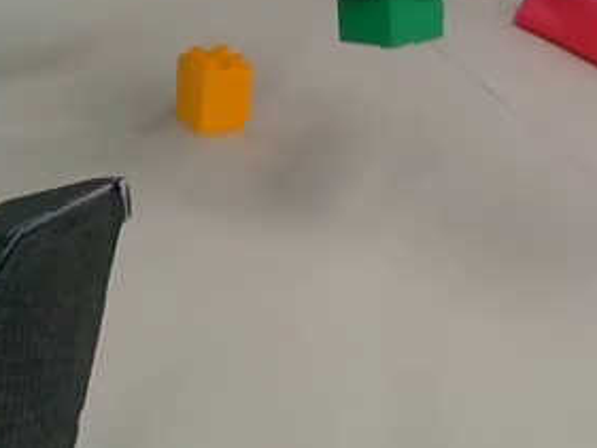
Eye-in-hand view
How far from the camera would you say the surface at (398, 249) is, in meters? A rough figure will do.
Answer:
I'd say 0.36 meters.
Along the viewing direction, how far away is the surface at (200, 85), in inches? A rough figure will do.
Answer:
The camera is 17 inches from the surface at (200, 85).
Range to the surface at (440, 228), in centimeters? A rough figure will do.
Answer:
About 39 centimeters from the camera.
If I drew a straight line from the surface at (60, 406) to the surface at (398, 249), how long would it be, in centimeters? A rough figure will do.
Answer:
~29 centimeters
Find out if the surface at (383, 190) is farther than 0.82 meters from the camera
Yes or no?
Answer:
No
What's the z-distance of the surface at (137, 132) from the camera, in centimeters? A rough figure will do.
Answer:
Roughly 43 centimeters from the viewpoint.
